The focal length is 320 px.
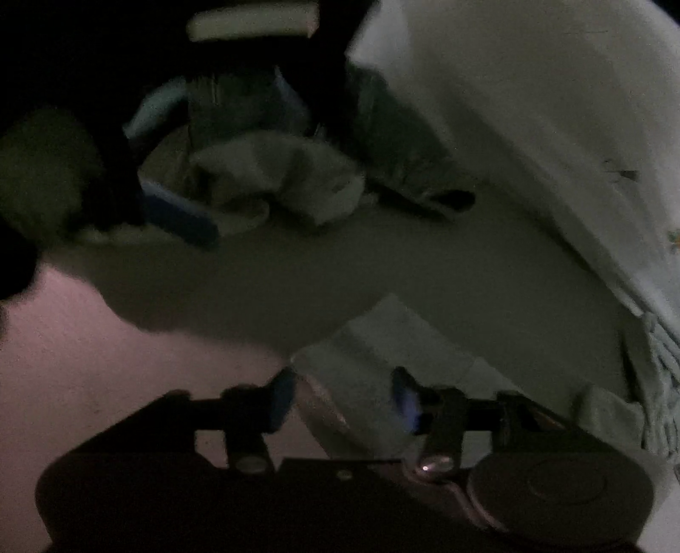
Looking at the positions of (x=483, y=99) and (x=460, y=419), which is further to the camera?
(x=483, y=99)

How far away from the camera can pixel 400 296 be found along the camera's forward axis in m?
0.225

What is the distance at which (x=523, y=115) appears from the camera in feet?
1.005

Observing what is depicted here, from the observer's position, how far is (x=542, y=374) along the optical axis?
20.9 cm

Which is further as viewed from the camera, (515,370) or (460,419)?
(515,370)

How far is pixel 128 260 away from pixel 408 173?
26.5 centimetres

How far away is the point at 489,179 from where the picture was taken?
40.8 centimetres

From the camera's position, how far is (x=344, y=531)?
0.126ft

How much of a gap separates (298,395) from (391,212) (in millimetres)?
198

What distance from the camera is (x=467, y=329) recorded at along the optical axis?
22.0cm

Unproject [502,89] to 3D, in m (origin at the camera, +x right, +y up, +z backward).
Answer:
(0.194, 0.256, -0.308)

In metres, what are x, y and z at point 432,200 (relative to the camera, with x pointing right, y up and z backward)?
(0.082, 0.090, -0.297)

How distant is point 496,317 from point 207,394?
215 mm

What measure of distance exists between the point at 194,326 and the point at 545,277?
332 millimetres

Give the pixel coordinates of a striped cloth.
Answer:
(655,383)

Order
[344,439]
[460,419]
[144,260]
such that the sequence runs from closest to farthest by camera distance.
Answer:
[460,419] < [344,439] < [144,260]

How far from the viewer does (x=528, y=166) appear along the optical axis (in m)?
0.338

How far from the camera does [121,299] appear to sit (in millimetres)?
164
